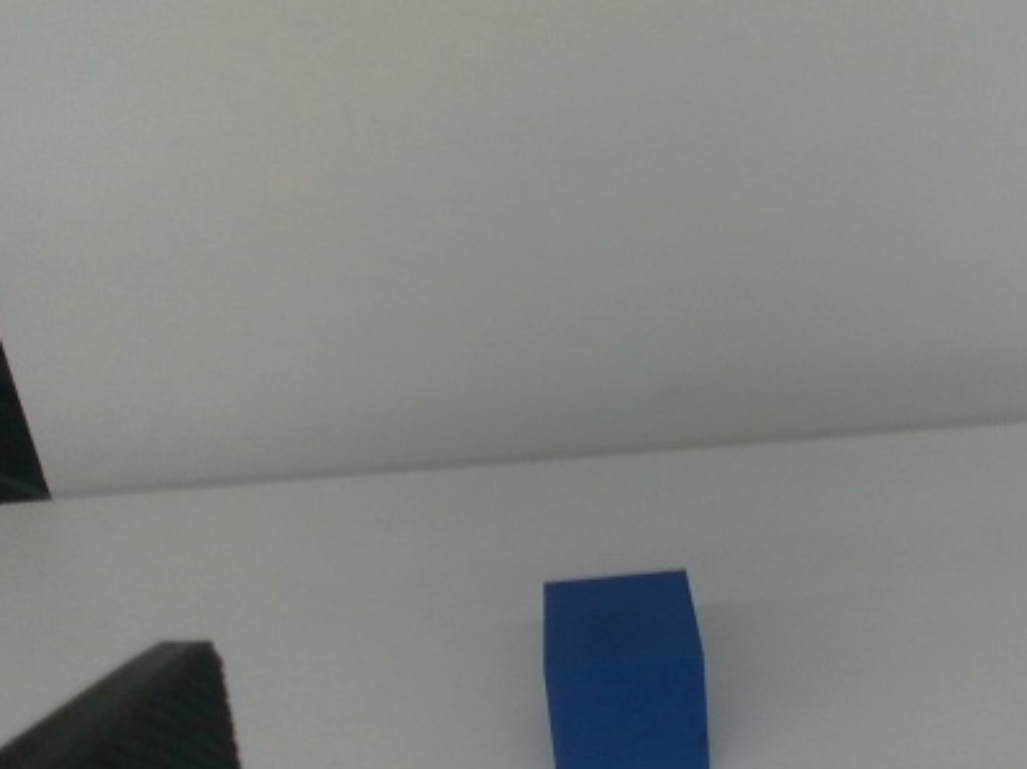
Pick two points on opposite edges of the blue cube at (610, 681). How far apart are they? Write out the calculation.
True span ≈ 4.8 cm
Opposite edges: (546, 688), (702, 672)
Span in pixels = √((702 − 546)² + (688 − 672)²) = 157 px
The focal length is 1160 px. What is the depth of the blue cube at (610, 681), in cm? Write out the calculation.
Distance from the camera = focal length × true span / span in pixels = 1160 × 4.8 / 157 = 35.5 cm
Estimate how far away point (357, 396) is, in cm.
61.1
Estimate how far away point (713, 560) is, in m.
0.497
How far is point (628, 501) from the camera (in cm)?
54.7
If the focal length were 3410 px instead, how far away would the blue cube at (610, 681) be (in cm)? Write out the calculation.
Distance from the camera = focal length × true span / span in pixels = 3410 × 4.8 / 157 = 104.3 cm
